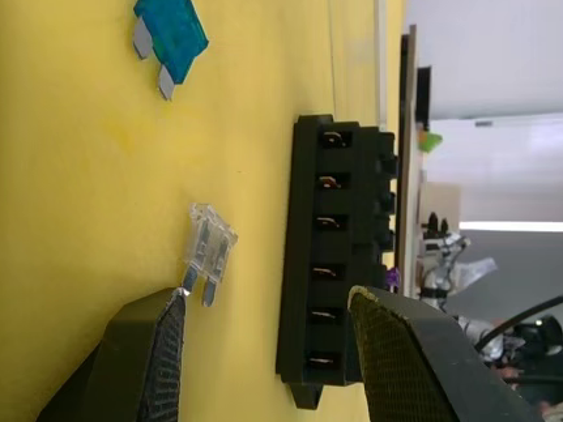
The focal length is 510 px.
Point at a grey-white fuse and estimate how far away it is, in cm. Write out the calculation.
Pixel: (207, 250)
Opposite edges: (205, 304), (215, 210)
Span in pixels = sqrt((215 - 205)^2 + (304 - 210)^2) = 95 px
Actual span: about 2.2 cm
Depth = focal length * actual span / span in pixels = 510 * 2.2 / 95 = 11.8 cm
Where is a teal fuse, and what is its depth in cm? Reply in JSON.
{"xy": [167, 16], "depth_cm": 9.6}
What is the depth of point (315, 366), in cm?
17.3
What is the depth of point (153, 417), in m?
0.07
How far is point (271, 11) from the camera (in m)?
0.16
